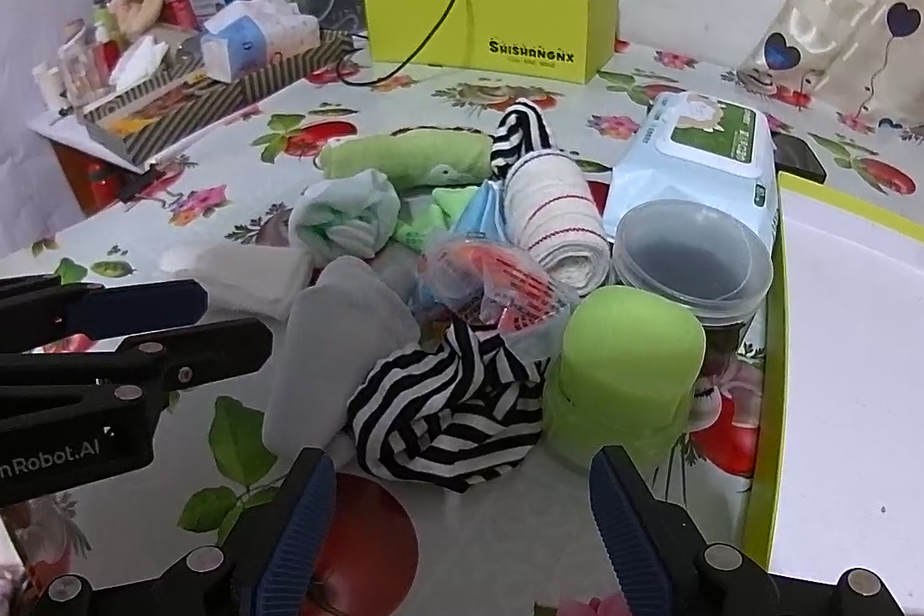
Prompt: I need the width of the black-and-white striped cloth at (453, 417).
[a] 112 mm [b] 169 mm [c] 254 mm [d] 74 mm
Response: d

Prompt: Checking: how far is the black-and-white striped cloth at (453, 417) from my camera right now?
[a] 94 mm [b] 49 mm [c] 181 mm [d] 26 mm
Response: c

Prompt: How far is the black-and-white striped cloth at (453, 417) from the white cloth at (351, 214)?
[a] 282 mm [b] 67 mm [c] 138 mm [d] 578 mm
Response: c

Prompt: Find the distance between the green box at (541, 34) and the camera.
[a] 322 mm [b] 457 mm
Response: b

